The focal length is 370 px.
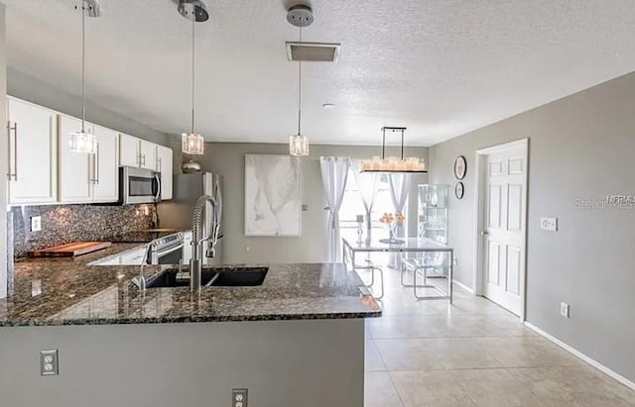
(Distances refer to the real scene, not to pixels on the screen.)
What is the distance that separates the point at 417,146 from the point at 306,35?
5121 mm

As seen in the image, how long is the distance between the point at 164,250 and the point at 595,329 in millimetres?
4296

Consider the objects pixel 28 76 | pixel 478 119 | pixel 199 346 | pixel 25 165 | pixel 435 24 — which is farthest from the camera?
pixel 478 119

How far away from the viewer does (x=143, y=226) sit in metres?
5.08

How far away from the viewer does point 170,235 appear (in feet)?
14.9

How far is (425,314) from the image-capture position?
4.28m

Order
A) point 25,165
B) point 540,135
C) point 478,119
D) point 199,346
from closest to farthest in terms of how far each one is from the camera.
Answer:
point 199,346 < point 25,165 < point 540,135 < point 478,119

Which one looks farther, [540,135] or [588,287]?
[540,135]

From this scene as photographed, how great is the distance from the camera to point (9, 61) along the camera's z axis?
2703mm

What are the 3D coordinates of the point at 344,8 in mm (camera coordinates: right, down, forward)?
(136, -975, 1822)

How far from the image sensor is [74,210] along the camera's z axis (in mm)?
3666

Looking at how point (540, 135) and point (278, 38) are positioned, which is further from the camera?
point (540, 135)

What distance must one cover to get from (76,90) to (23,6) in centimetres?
175

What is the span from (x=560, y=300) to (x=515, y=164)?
164cm

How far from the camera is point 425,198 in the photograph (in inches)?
252

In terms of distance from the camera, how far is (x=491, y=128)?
186 inches

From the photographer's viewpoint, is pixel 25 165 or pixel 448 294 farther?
pixel 448 294

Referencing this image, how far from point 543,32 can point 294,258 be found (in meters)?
5.28

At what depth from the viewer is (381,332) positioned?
12.2 feet

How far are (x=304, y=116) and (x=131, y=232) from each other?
268cm

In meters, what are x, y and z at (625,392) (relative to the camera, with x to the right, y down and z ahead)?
(2.23, 1.37, 2.65)

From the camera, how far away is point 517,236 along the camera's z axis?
168 inches

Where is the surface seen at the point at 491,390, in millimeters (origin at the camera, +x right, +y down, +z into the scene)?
(1270, 1368, 2664)
